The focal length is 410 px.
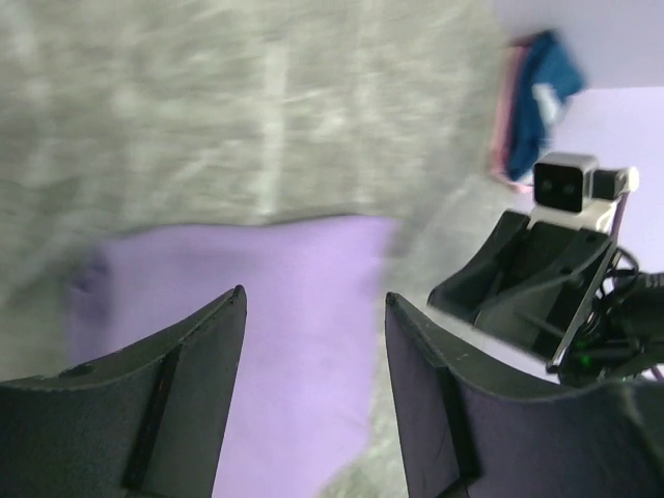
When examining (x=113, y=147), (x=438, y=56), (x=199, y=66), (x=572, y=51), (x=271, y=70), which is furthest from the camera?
(x=572, y=51)

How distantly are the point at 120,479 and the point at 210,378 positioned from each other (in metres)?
0.04

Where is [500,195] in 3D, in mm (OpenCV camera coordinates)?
(284, -94, 676)

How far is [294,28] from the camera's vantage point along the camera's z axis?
0.24 meters

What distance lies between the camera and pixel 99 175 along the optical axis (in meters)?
0.17

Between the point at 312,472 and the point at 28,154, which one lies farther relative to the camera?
the point at 312,472

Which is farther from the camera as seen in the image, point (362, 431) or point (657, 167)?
point (657, 167)

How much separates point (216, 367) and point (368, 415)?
1.168ft

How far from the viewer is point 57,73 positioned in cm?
15.2

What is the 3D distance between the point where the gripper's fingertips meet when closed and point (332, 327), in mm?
197

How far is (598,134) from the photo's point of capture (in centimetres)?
70.7

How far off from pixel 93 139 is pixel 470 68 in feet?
1.43

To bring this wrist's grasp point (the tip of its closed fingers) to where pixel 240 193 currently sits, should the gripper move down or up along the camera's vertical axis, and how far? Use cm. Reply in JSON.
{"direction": "up", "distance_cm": 5.1}

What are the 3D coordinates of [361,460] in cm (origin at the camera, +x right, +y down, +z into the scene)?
(3.4, 22.7, 44.0)

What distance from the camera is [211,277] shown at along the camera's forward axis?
0.23 metres

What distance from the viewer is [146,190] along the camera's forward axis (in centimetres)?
18.9

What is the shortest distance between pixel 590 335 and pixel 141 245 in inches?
14.07

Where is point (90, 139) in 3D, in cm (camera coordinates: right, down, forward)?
(-9.9, -4.6, 16.6)

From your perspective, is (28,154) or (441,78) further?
(441,78)

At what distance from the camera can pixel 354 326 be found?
1.210 feet

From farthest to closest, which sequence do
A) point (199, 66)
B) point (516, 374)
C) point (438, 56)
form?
point (438, 56), point (199, 66), point (516, 374)

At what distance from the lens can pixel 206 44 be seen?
19.9cm

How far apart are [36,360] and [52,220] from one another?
0.192ft

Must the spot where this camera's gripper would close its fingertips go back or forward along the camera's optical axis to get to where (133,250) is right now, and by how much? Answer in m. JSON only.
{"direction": "forward", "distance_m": 0.041}

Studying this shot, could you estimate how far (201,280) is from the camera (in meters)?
0.23

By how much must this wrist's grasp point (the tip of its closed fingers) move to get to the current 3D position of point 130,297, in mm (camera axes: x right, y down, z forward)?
(-90, 4, 44)

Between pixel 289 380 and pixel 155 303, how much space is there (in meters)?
0.14
